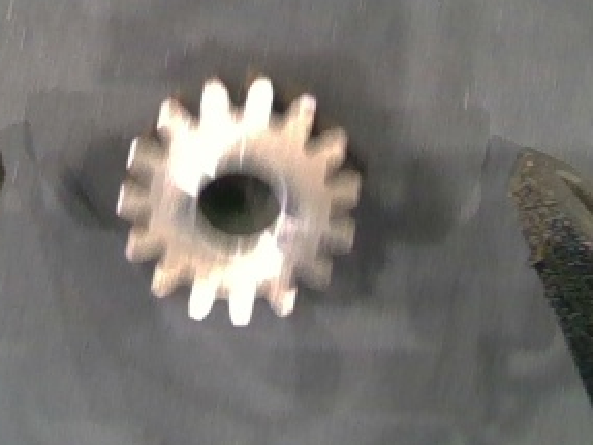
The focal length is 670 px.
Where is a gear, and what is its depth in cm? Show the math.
Pixel: (275, 205)
Edges: (122, 184), (350, 213)
Apparent size = √((350 − 122)² + (213 − 184)²) = 230 px
Physical size ≈ 4.1 cm
Depth = focal length × physical size / apparent size = 670 × 4.1 / 230 = 11.9 cm
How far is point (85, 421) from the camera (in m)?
0.158
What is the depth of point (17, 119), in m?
0.139
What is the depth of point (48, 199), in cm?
14.3
